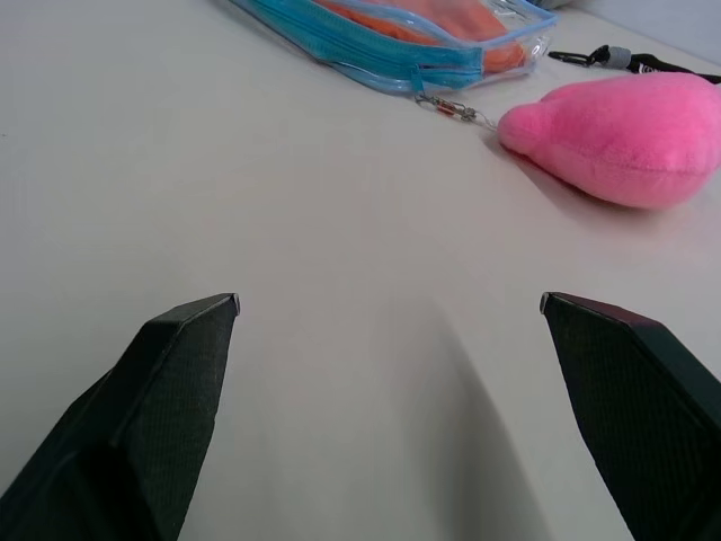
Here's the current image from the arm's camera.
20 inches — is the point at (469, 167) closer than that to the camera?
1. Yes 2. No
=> 1
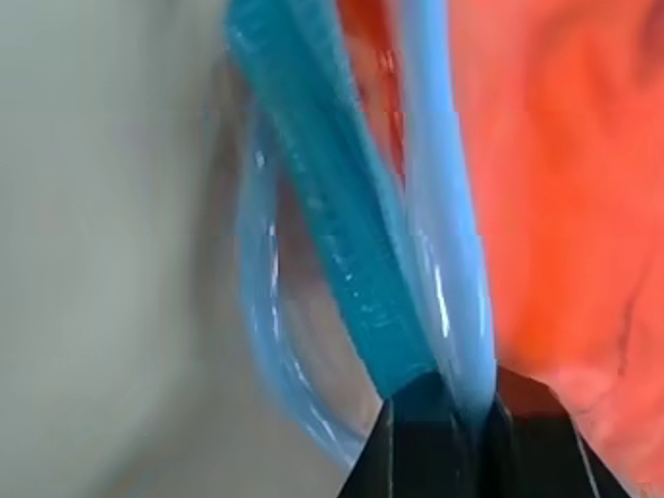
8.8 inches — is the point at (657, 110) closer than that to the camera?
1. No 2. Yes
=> 2
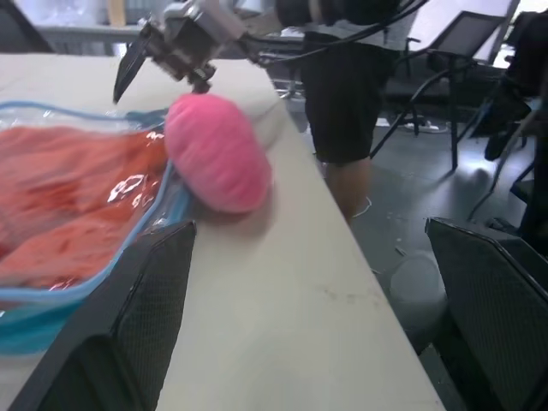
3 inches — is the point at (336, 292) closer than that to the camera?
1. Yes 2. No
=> 2
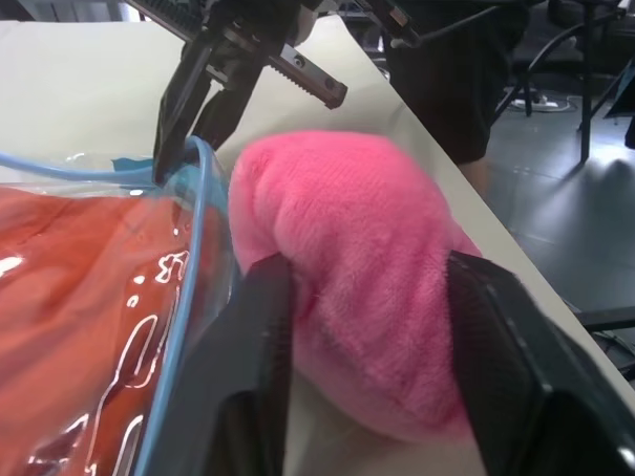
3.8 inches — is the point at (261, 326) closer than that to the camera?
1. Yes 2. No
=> 1
